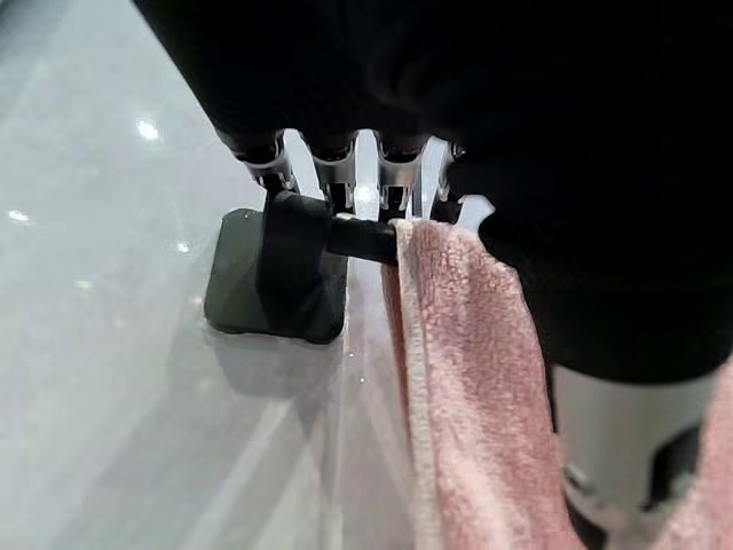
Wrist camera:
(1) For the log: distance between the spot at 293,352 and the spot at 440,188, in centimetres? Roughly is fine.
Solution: About 10cm, straight-line.
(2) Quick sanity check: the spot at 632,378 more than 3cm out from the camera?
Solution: Yep
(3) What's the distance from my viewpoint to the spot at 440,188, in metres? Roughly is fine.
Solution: The camera is 0.15m from the spot at 440,188.
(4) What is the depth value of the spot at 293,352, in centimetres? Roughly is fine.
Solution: Estimated at 17cm.
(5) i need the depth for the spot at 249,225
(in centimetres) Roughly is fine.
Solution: 18cm from the camera.
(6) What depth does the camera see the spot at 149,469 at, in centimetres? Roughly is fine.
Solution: The camera is 14cm from the spot at 149,469.
